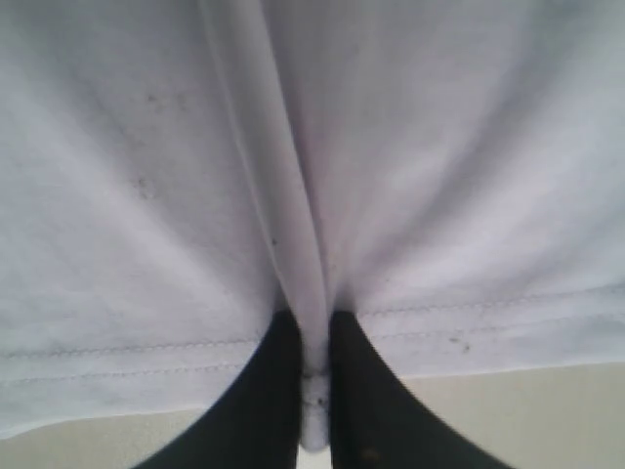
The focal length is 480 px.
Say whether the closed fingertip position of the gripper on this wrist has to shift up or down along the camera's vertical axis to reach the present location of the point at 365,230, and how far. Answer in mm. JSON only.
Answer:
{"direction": "up", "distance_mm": 30}

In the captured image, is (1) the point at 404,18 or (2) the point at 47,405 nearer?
(1) the point at 404,18

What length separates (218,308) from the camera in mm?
118

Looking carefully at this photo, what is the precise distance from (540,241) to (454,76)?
0.146 feet

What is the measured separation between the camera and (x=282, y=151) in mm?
102

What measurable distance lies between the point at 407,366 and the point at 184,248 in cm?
6.2

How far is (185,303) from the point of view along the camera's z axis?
0.386 feet

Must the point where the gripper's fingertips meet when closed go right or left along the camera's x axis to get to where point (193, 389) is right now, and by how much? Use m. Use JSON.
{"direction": "left", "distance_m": 0.031}

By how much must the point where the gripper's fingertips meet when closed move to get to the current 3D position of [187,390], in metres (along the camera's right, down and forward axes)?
(-0.033, 0.010, 0.002)

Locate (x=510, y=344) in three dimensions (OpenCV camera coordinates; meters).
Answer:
(0.050, 0.032, 0.121)

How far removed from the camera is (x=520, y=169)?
10.7 cm

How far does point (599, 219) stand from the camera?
0.111 metres

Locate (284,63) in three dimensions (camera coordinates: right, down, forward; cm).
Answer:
(-0.5, -3.0, 9.6)

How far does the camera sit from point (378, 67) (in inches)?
3.85

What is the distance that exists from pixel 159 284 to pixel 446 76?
8.0 cm

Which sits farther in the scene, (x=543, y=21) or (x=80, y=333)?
(x=80, y=333)

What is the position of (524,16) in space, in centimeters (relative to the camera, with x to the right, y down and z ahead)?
(4.2, -3.9, 9.5)

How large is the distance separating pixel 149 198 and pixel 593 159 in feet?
0.324

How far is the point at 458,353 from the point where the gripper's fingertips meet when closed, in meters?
0.035

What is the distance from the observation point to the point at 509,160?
106mm

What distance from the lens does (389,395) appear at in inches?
3.15

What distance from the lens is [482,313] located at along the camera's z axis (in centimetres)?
12.0

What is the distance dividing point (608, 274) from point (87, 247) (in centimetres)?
12.4

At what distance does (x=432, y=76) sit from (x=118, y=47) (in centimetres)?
6.3
